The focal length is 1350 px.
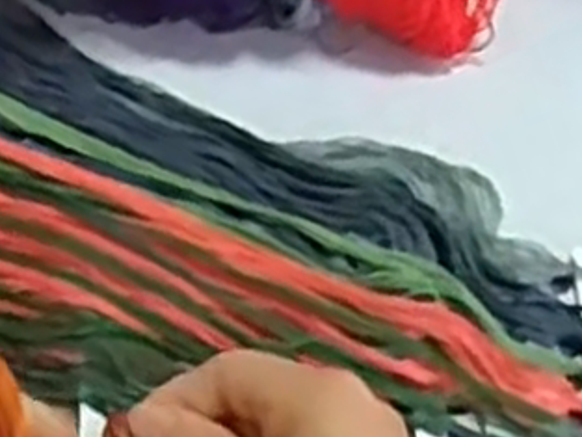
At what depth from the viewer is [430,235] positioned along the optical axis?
517 millimetres

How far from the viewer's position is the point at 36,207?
1.577 feet

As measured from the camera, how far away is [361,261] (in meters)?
0.500

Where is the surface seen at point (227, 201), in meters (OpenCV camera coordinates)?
(-0.024, -0.006, 0.504)

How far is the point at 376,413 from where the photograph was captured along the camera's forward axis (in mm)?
403

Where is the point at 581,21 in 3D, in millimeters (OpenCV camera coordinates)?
(125, -87, 620)

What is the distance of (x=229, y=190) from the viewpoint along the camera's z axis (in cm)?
50.9

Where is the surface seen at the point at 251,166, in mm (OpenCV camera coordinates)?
(-15, -20, 518)

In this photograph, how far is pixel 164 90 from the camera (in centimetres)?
55.2

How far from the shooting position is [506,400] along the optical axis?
490mm

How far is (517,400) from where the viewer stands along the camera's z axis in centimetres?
49.1

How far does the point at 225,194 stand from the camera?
0.506 metres
